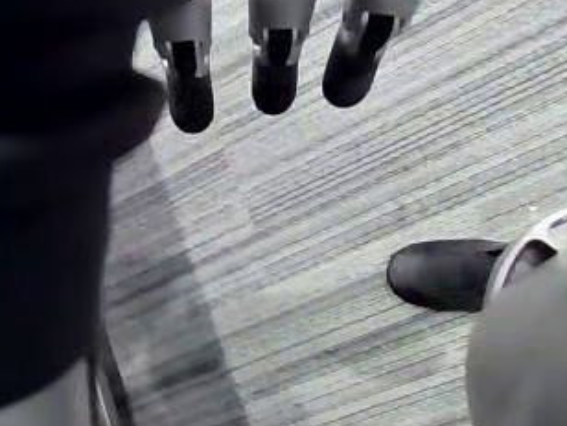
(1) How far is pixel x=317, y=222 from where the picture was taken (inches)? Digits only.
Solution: 26.0
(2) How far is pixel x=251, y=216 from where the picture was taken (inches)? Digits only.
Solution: 26.8
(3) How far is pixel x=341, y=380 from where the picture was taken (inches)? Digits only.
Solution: 24.8
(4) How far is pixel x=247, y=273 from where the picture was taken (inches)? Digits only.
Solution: 26.5
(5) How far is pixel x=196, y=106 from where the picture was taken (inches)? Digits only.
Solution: 6.9
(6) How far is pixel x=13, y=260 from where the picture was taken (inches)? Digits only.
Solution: 2.4
